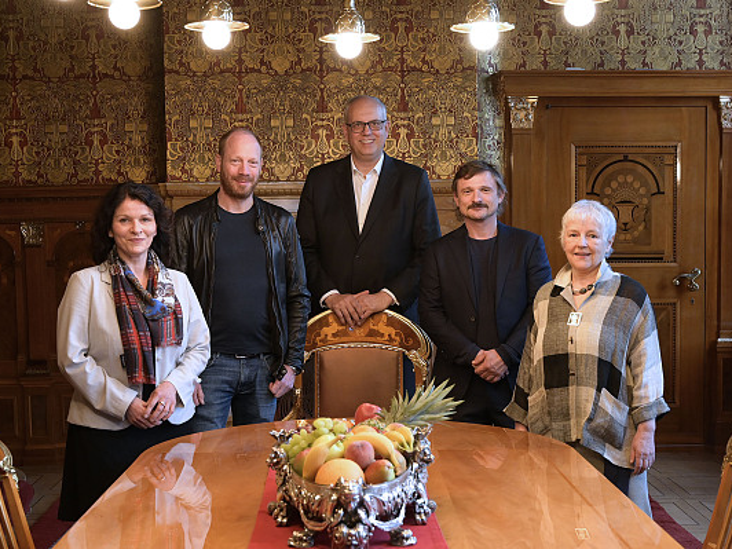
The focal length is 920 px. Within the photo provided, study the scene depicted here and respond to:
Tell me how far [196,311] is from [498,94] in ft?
10.4

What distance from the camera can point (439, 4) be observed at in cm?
564

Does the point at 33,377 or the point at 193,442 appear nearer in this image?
the point at 193,442

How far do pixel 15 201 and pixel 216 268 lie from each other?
8.96ft

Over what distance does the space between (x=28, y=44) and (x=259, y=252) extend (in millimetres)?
3017

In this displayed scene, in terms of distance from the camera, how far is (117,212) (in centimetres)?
325

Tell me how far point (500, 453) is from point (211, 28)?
1770 mm

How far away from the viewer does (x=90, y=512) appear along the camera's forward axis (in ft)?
6.71

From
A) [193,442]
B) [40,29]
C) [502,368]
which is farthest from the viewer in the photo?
[40,29]

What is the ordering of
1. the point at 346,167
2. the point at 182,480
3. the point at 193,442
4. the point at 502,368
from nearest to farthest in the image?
the point at 182,480 < the point at 193,442 < the point at 502,368 < the point at 346,167

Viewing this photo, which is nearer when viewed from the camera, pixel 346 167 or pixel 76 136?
pixel 346 167

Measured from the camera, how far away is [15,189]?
578 cm

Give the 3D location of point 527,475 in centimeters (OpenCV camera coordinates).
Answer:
(41, 51, 234)

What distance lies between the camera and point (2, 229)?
19.2 ft

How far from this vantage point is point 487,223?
3775 millimetres

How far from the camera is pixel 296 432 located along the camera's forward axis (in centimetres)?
210

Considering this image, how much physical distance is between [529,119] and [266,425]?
3.44 metres

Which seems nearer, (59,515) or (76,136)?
(59,515)

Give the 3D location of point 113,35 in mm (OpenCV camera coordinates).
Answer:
(-1607, -1524, 5836)

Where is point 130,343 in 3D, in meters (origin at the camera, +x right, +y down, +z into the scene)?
(-0.80, 0.23, 3.10)

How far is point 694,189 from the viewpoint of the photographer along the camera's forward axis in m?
6.03

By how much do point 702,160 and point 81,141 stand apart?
401cm

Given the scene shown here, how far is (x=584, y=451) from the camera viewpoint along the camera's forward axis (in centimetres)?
304
